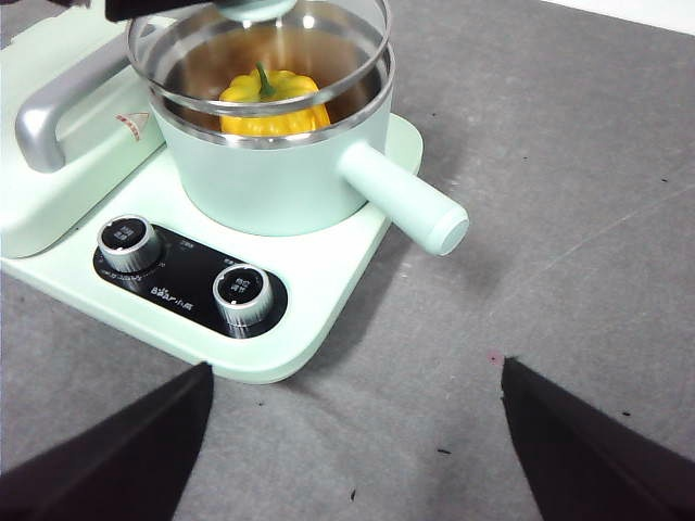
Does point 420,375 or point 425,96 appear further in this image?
point 425,96

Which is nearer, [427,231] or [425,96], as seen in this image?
[427,231]

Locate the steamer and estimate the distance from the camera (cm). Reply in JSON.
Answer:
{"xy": [272, 179], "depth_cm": 29.1}

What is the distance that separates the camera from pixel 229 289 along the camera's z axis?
0.29 m

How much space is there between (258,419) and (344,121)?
19.4 cm

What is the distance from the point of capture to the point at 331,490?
11.49 inches

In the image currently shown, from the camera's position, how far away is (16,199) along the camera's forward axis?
30.5cm

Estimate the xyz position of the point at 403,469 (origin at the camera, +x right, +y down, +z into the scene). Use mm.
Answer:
(29, 129, 300)

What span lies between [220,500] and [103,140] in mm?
248

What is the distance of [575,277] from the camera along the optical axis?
38.9 centimetres

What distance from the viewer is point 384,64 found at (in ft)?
1.02

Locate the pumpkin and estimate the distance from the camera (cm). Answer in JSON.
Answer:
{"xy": [274, 124], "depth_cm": 28.6}

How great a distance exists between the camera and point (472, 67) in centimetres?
55.9

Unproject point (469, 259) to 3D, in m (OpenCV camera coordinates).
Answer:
(0.092, 0.001, 0.397)

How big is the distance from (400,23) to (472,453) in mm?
516

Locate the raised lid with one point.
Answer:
(359,60)

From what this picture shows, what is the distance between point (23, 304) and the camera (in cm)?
35.9

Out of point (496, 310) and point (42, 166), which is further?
point (496, 310)

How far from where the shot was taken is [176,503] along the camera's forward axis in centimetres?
10.4

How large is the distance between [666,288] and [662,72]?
0.32 metres
